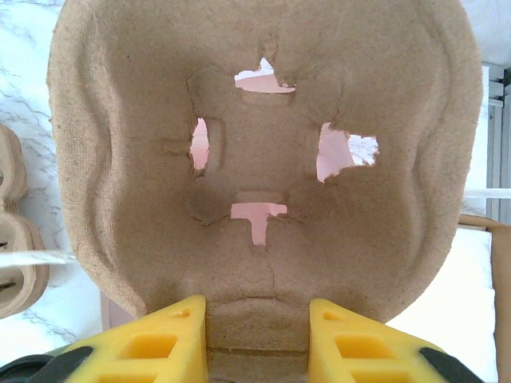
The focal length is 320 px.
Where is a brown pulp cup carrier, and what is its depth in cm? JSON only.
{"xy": [387, 71], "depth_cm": 8.3}
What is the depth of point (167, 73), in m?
0.09
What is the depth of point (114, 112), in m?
0.08
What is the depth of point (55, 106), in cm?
7.5
